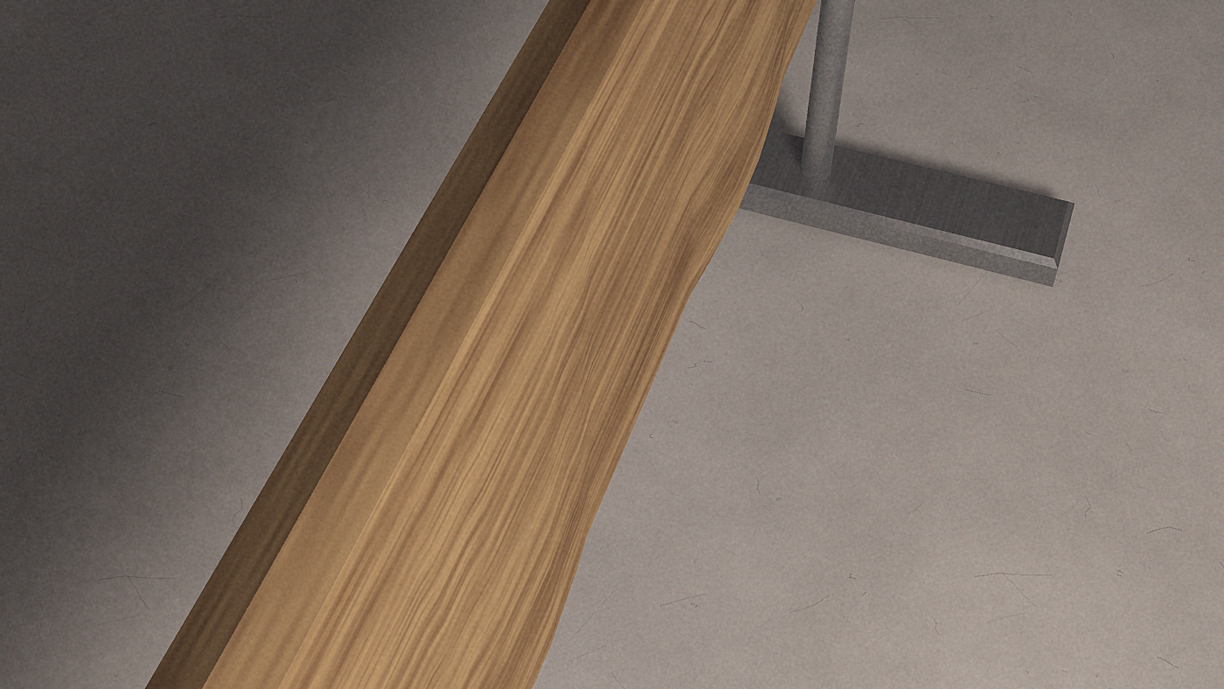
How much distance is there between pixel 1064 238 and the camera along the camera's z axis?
56.3 cm

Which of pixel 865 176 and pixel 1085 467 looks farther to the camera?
pixel 865 176

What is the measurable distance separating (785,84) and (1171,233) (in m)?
0.137

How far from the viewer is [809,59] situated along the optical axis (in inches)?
24.91

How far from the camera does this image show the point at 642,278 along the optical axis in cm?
32.2

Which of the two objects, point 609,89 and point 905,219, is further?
point 905,219

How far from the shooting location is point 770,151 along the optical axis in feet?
1.918

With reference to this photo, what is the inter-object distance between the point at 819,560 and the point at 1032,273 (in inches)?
4.93

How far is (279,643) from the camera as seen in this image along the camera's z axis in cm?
20.3

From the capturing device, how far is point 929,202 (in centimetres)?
57.1

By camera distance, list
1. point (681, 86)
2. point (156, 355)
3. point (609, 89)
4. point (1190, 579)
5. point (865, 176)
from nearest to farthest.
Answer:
1. point (609, 89)
2. point (681, 86)
3. point (1190, 579)
4. point (156, 355)
5. point (865, 176)

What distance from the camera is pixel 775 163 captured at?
581 millimetres

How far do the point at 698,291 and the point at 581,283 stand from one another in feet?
0.924

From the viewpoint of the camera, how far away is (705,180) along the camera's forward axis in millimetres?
350

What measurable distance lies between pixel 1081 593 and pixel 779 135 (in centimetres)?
18.1

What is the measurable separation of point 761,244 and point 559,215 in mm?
318

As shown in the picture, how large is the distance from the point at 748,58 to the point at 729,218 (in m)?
0.035

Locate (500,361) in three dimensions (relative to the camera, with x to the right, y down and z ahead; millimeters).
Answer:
(-15, 2, 250)

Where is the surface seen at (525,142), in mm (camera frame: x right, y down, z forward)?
(-12, -28, 255)

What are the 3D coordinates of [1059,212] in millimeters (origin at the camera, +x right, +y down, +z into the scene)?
(139, -41, 568)

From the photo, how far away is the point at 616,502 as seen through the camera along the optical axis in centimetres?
50.9

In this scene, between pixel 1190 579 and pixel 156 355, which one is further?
pixel 156 355

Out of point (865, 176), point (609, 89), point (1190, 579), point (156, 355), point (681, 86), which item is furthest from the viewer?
point (865, 176)
